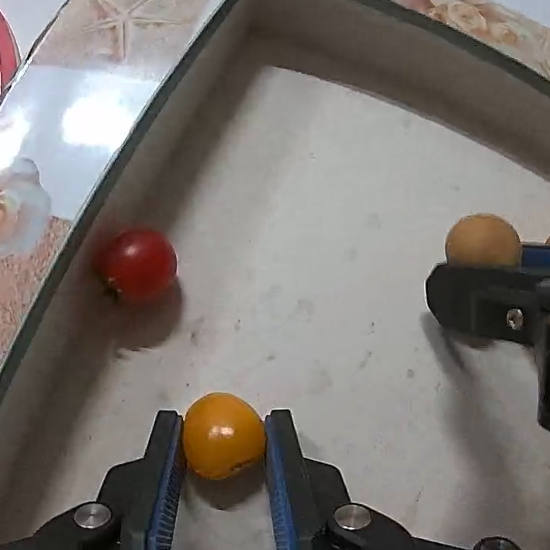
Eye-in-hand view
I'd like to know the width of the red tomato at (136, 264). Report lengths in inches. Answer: 0.8
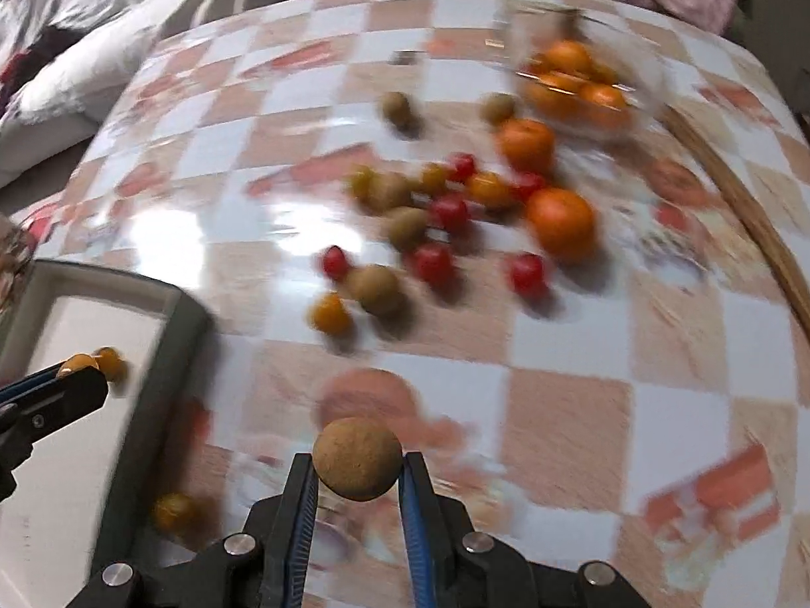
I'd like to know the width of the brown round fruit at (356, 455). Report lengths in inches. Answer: 0.9
